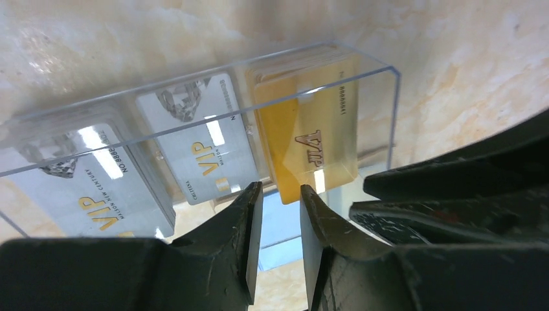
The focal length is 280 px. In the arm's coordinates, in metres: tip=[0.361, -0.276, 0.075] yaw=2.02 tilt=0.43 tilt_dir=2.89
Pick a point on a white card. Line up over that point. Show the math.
White card: at (206, 151)
Where the gripper would land: (266, 164)
Offset right in the image ≈ -0.034 m
Offset up in the image ≈ 0.001 m
Image right, in the arm's axes = (cos(yaw), sin(yaw)) = (cos(2.02), sin(2.02)) = (-0.434, 0.901)
Image up, in the arm's axes = (-sin(yaw), cos(yaw)) = (-0.901, -0.434)
Move = offset right × image right + offset up × image up = -0.034 × (-0.434, 0.901) + 0.001 × (-0.901, -0.434) = (0.014, -0.031) m
New position = tip + move = (0.361, -0.276) + (0.014, -0.031) = (0.375, -0.307) m
Length of the move = √(0.014² + (-0.031)²) = 0.034 m
Lined up to begin with (within 0.02 m)? 0.034 ≥ 0.02, so no
